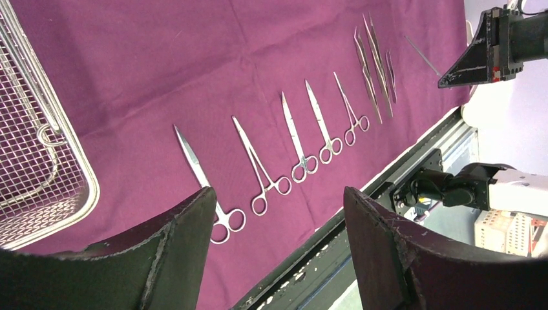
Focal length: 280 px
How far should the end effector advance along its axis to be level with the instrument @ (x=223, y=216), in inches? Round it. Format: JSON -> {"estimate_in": 3}
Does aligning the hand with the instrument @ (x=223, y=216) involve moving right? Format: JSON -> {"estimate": false}
